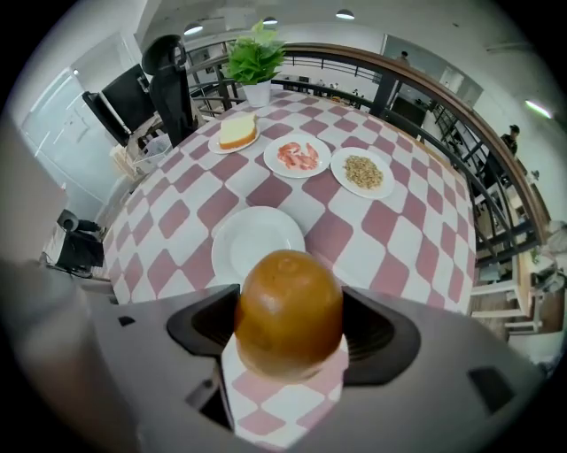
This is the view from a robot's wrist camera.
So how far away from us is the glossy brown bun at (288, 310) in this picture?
5.8 cm.

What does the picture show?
A gripper holds a round, glossy brown item above a table with a checkered cloth, plates of food and a potted plant.

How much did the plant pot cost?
I can't tell the pot's price from the photo.

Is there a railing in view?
Yes, a railing runs behind the table.

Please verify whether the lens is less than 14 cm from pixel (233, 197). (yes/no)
No.

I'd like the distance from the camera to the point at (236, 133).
30.0 cm.

